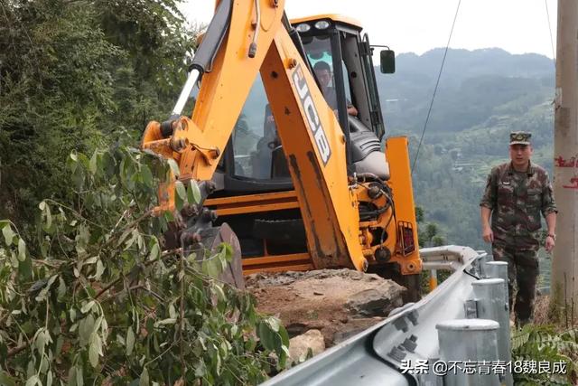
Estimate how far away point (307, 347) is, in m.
5.207
